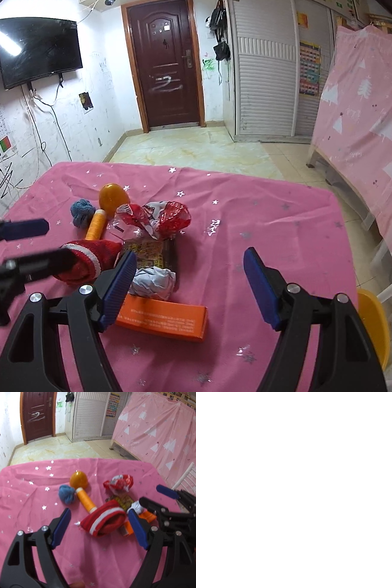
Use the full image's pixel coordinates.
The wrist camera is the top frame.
Seen from the camera, the orange carton at (162,318) lies at a depth of 10 cm.
Measured in 3D, the distance from the red foil wrapper at (163,218) to the orange carton at (162,318) is 8 cm.
The red foil wrapper at (163,218) has a depth from the camera of 16 cm.
The distance between the lens and pixel (103,61) is 164 cm.
